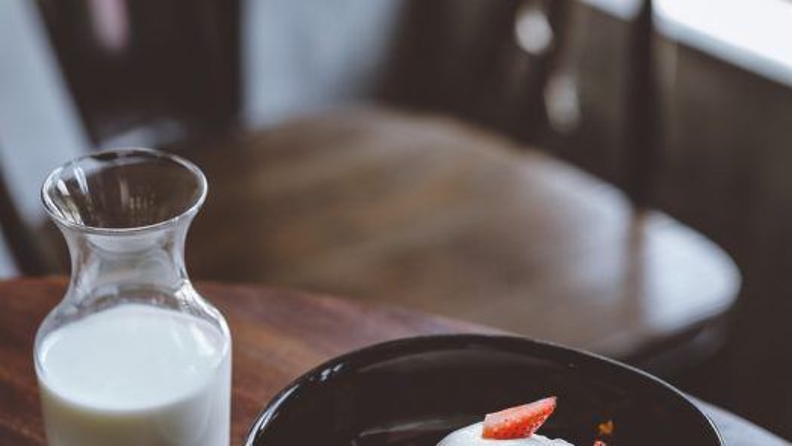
Query: Determine the length of the sliced strawberry. Answer in inches.
Result: 1.2
Query: dist the carafe lip near 124,230 to the sliced strawberry near 517,421 in inches?
Result: 6.3
